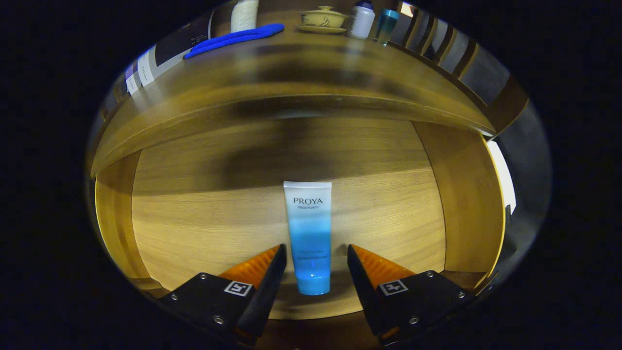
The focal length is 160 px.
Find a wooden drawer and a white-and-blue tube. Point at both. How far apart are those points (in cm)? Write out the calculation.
Wooden drawer: pixel (203, 214), depth: about 13.5 cm
White-and-blue tube: pixel (307, 233), depth: about 13.4 cm
Offset in the image plane: about 11.2 cm
Depth offset = 13.5 - 13.4 = 0.1 cm
Distance = sqrt(offset in the image plane^2 + depth offset^2) = sqrt(11.2^2 + 0.1^2) = 11.2 cm
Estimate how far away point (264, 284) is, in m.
0.079
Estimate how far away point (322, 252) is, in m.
0.128
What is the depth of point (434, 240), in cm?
15.4
